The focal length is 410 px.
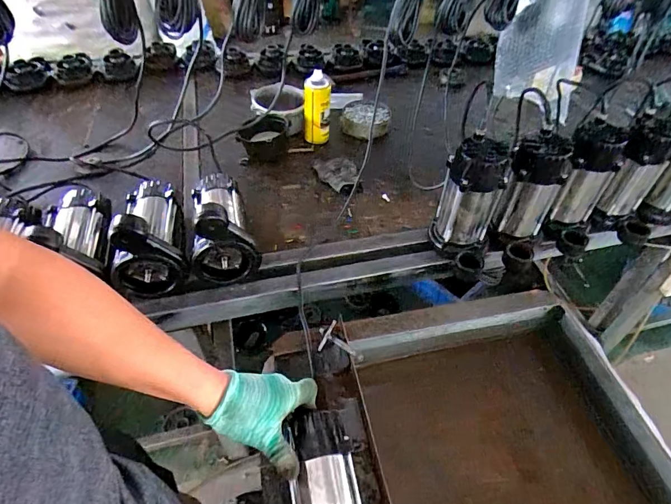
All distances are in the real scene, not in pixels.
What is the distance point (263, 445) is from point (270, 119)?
0.80m

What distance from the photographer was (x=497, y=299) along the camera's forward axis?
792 mm

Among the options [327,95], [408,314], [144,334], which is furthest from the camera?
[327,95]

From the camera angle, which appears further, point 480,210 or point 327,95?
point 327,95

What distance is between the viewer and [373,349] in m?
0.74

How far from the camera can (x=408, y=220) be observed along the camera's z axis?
0.92m

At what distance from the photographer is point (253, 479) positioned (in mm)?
1246

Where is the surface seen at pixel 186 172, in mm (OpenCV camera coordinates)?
(-347, -186, 994)

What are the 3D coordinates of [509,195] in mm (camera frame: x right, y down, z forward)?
(339, -110, 789)

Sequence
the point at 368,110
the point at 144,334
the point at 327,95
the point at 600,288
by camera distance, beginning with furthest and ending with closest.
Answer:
1. the point at 600,288
2. the point at 368,110
3. the point at 327,95
4. the point at 144,334

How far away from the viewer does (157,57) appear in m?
1.33

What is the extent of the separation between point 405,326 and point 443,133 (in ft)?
2.04

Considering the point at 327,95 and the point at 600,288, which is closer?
the point at 327,95

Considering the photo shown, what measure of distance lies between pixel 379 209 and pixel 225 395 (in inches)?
22.92

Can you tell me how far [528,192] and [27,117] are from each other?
4.350 ft

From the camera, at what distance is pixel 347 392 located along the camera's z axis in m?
0.64

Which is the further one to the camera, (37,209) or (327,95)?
(327,95)

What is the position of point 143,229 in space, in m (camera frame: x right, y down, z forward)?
(-0.297, -0.035, 0.662)

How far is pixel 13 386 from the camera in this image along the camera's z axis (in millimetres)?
292

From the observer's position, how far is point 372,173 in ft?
3.33

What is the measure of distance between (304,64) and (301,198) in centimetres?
63.0

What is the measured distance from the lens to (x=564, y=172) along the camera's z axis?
2.385ft

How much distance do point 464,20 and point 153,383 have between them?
3.334ft
